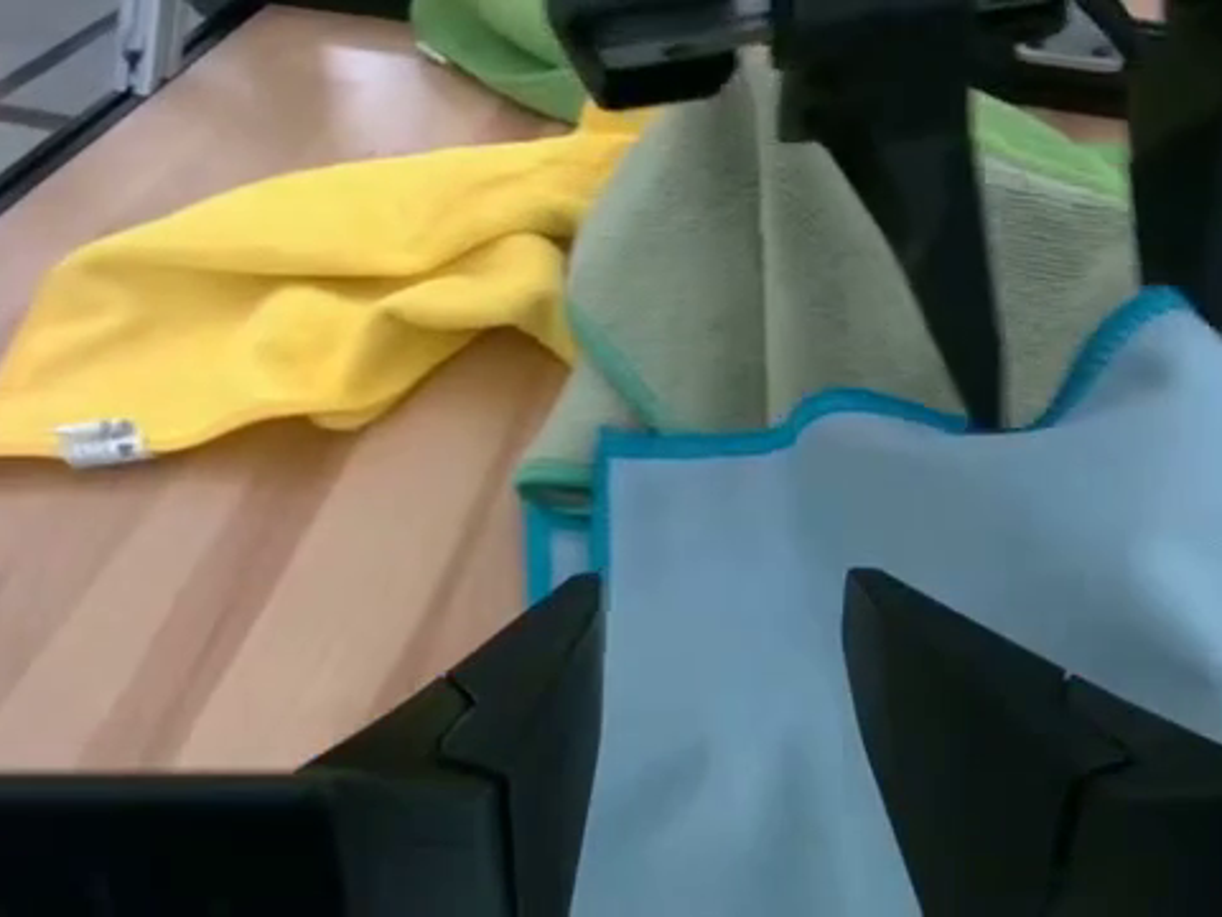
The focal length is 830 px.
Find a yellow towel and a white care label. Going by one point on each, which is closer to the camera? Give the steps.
Yellow towel: pixel (278, 304), depth: about 26.7 cm
White care label: pixel (98, 444), depth: about 23.4 cm
Comparison: 23.4 < 26.7
Closer to the camera: white care label
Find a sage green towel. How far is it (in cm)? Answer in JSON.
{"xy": [744, 309], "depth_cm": 22.1}
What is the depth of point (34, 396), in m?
0.244
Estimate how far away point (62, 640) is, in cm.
20.5
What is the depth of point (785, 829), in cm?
18.1
